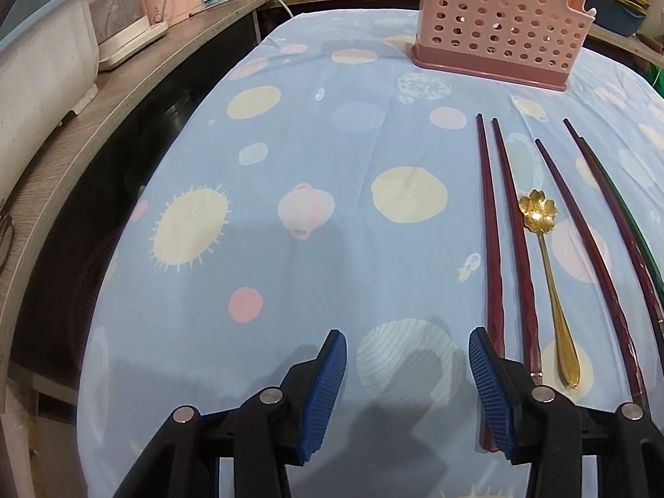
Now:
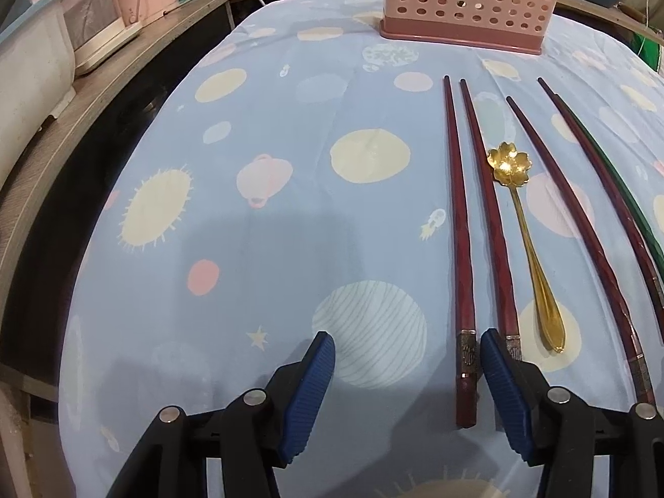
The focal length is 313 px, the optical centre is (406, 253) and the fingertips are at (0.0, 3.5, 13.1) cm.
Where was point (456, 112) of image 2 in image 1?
[489, 153]
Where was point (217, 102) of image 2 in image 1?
[251, 120]
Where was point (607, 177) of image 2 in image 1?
[623, 223]
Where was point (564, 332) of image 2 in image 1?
[579, 370]
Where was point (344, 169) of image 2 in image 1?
[385, 207]
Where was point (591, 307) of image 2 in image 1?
[603, 347]
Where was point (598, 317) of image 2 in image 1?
[609, 356]
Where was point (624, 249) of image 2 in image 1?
[635, 293]
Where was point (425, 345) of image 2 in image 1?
[461, 378]
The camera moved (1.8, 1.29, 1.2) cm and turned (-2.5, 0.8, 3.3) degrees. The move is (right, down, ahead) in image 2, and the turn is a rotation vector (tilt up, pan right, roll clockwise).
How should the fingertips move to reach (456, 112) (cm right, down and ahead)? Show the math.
In image 1: (489, 153)
Lens distortion: too large to triangulate
Depth ≈ 20.1 cm
Right of the camera ≈ 3.5 cm
Down from the camera ≈ -9.8 cm
Offset = (right, down, depth) − fingertips = (3.5, -9.8, 20.1) − (0.0, 3.5, 13.1) = (3.5, -13.3, 7.0) cm
Between the fingers? no
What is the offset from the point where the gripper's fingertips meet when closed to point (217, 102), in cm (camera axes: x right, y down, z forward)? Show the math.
In image 1: (251, 120)
Lens distortion: too large to triangulate
Depth ≈ 20.4 cm
Right of the camera ≈ -15.8 cm
Down from the camera ≈ -12.6 cm
Offset = (right, down, depth) − fingertips = (-15.8, -12.6, 20.4) − (0.0, 3.5, 13.1) = (-15.8, -16.1, 7.3) cm
Between the fingers? no
